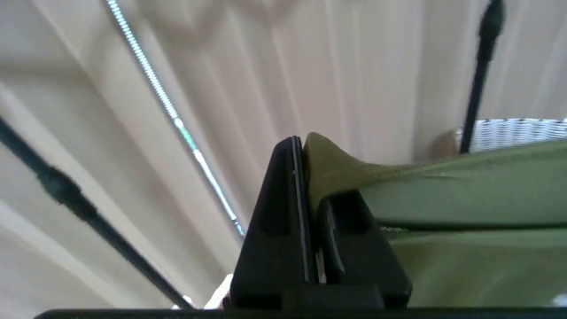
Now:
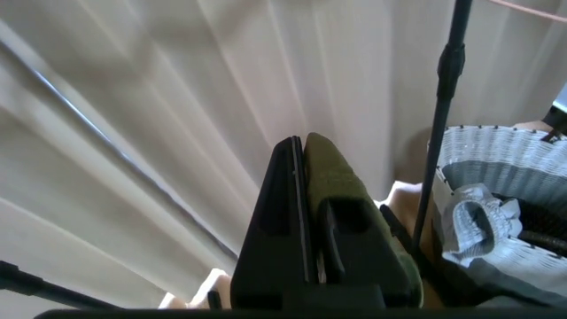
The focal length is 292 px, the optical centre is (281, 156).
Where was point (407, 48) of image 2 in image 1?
[435, 43]
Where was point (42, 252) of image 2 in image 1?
[68, 222]
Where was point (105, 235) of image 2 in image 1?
[134, 208]
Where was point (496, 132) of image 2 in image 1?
[522, 124]
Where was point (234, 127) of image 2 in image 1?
[275, 102]
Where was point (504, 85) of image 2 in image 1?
[519, 95]
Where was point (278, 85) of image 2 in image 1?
[321, 62]
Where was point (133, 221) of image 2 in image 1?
[161, 200]
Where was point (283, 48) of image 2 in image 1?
[331, 21]
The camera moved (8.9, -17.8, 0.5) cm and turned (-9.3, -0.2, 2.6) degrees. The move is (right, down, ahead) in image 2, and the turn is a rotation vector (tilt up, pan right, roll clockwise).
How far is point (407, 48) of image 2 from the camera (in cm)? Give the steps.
In image 1: (435, 43)
Lens distortion: small
Corrected for the turn = (435, 43) rotated by (9.3, 0.2, -2.6) degrees = (442, -24)
Parallax in y = -24 - 48 = -72 px
Pixels from centre = -24 - 156 = -180 px
Depth = (focal length · move down - pixels from centre · move ahead) / parallax = (292 · (-17.8) - (-180) · 0.5) / (-72) = (-5197.6 - (-90)) / (-72) = -5107.6 / (-72) = 70.9 cm
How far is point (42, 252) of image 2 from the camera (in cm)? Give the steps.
In image 1: (68, 222)
Lens distortion: small
Corrected for the turn = (68, 222) rotated by (9.3, 0.2, -2.6) degrees = (77, 183)
Parallax in y = 183 - 252 = -69 px
Pixels from centre = 183 - 156 = 27 px
Depth = (focal length · move down - pixels from centre · move ahead) / parallax = (292 · (-17.8) - 27 · 0.5) / (-69) = (-5197.6 - 13.5) / (-69) = -5211.1 / (-69) = 75.5 cm
